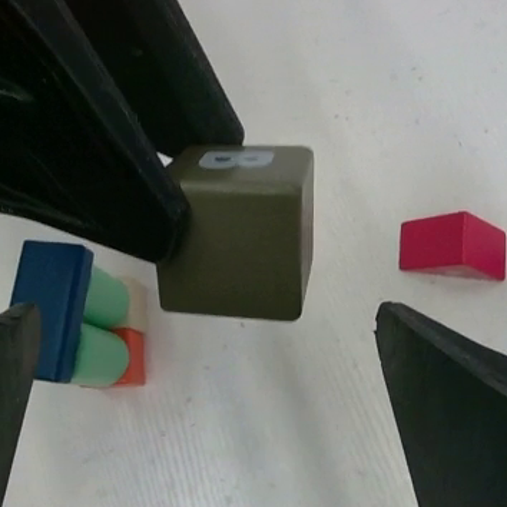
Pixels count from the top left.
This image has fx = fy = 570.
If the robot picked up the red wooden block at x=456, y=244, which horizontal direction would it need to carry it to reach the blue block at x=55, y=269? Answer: Left
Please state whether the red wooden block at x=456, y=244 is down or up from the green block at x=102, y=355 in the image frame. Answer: Up
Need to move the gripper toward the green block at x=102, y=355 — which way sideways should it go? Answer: Left
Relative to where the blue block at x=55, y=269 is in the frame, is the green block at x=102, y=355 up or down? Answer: Down
